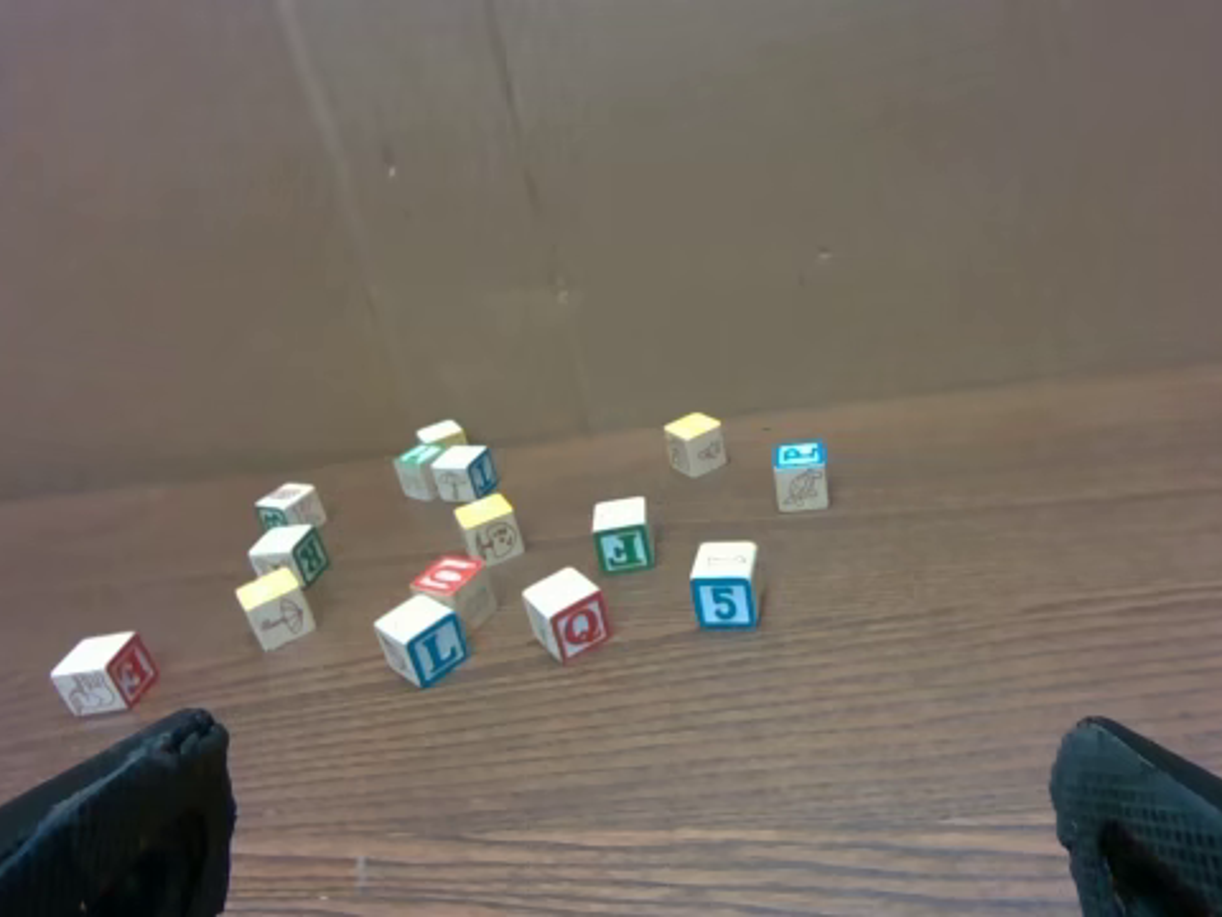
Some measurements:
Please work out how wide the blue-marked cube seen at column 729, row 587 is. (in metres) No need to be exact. 0.03
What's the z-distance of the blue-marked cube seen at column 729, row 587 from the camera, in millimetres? 394
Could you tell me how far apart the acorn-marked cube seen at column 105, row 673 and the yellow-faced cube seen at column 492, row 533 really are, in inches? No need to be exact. 8
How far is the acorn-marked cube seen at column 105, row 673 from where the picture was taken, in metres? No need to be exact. 0.42
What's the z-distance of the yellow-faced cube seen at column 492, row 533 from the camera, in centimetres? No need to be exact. 49
